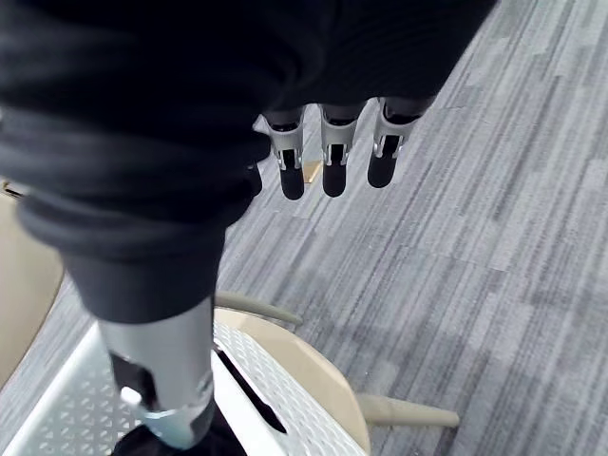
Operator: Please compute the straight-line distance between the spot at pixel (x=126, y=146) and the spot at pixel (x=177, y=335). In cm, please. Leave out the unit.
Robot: 5.5
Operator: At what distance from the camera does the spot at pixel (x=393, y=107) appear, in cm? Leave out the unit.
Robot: 12.2
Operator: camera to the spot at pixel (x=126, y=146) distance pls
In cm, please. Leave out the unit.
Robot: 5.2
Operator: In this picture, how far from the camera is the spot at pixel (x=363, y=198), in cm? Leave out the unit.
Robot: 77.0
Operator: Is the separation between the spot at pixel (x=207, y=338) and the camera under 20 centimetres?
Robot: yes
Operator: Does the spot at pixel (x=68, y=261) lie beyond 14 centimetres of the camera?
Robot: no
